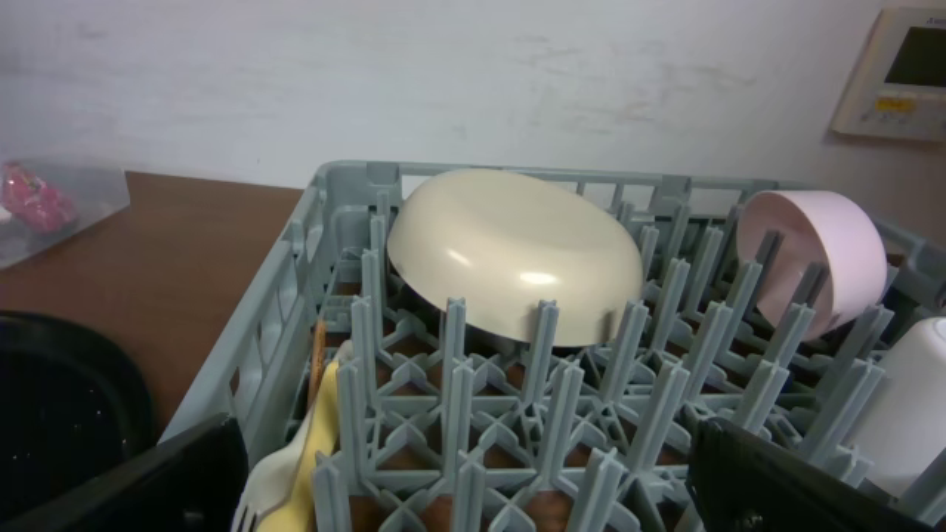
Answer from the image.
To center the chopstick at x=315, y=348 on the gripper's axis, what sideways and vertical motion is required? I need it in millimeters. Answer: left by 107 mm; down by 119 mm
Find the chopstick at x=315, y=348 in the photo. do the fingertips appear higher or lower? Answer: lower
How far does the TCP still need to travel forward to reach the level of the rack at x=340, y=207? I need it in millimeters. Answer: about 354 mm
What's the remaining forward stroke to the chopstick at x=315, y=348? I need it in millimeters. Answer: about 204 mm
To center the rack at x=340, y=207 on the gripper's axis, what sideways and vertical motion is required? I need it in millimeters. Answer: left by 122 mm; down by 66 mm
